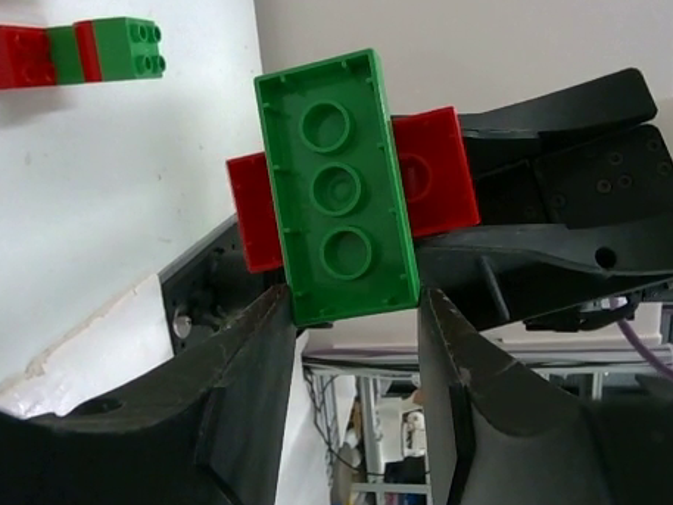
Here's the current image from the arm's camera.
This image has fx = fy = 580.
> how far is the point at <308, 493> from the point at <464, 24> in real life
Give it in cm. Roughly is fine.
74 cm or so.
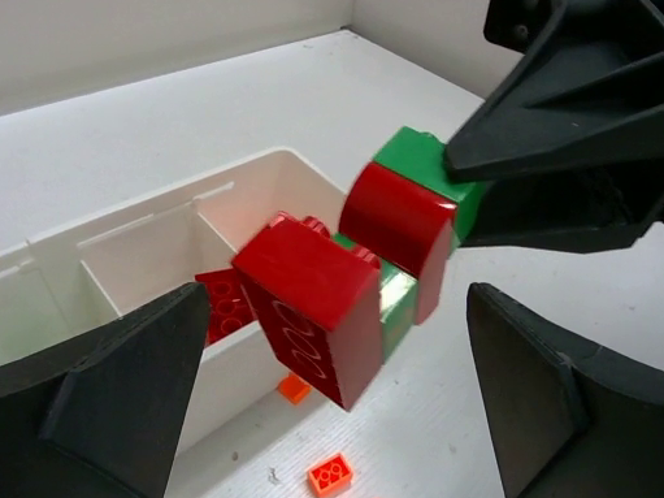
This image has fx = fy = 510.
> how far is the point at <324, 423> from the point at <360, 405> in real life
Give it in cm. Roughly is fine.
3 cm or so.
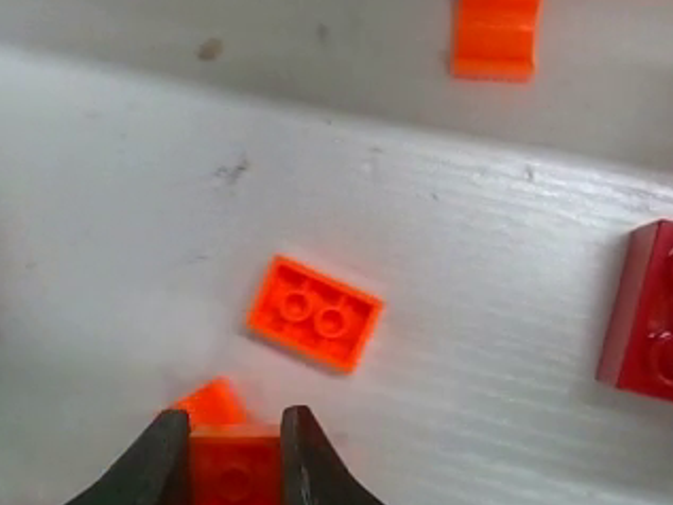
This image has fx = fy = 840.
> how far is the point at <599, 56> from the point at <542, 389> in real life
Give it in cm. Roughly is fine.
7 cm or so.
